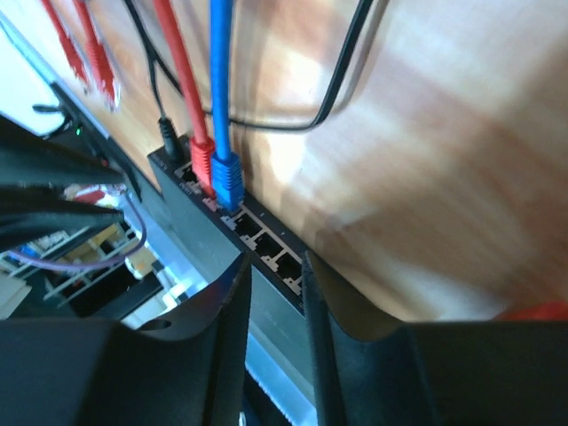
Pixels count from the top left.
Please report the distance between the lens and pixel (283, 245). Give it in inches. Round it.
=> Roughly 6 in
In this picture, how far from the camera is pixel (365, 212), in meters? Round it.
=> Roughly 0.11 m
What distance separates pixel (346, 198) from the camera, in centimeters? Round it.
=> Roughly 11 cm
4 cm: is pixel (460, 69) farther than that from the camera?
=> Yes
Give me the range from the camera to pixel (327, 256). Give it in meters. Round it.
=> Roughly 0.15 m
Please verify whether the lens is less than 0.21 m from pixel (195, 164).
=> Yes
